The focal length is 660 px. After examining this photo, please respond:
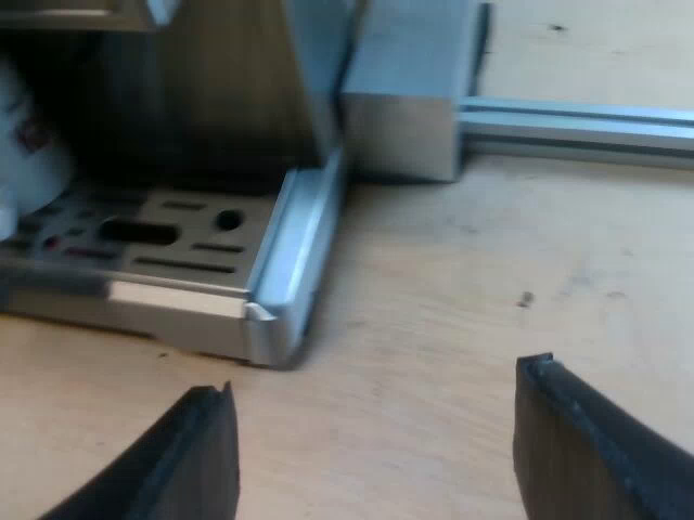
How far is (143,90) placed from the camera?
420mm

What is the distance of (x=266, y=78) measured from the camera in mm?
394

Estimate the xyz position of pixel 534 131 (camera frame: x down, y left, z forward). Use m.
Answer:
(-0.101, -0.127, 0.478)

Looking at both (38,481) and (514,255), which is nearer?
(38,481)

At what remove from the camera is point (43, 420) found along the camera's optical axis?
0.41m

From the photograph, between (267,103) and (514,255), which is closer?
(267,103)

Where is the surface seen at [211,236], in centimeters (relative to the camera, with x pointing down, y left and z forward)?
(-2.2, 9.0, 41.0)

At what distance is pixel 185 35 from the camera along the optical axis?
0.38m

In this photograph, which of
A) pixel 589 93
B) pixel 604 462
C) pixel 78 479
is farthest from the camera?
pixel 589 93

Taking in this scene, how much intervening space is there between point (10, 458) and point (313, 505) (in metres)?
0.19

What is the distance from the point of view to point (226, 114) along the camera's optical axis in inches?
16.66

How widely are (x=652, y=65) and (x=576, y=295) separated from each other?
9.48 inches

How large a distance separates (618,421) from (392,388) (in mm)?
313

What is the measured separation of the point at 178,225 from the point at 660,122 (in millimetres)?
337

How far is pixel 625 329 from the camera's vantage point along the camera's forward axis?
0.41 meters

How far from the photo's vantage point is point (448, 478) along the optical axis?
1.194 feet

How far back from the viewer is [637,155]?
475mm

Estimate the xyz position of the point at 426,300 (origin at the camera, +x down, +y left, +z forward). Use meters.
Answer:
(0.019, -0.046, 0.434)

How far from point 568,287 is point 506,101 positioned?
0.503ft

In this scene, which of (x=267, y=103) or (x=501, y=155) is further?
(x=501, y=155)

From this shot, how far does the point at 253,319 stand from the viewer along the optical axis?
37.7 centimetres

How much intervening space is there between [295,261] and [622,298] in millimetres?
206

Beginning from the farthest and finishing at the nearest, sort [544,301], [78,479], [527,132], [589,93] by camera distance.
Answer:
[589,93] → [527,132] → [544,301] → [78,479]
